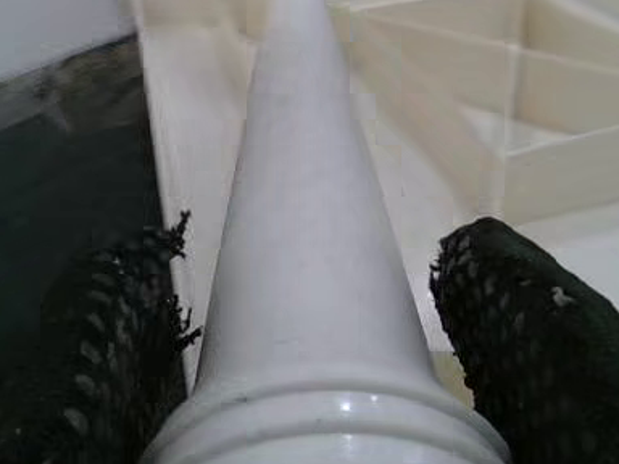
[INFO] measured distance the surface at (129,285) to the surface at (316,160) (cm): 4.9
[INFO] real distance the surface at (477,398) to the surface at (337,81) (cm): 9.0
[INFO] closest to lens, the surface at (477,398) or the surface at (260,150): surface at (477,398)
[INFO] the surface at (360,276) distance to camera (cm): 8.9
[INFO] the surface at (129,285) camera range (cm): 7.7
[INFO] measured distance the surface at (360,276) to the surface at (260,150) (cm): 4.5
[INFO] additional distance the surface at (337,81) beyond the surface at (316,160) (cm): 3.8
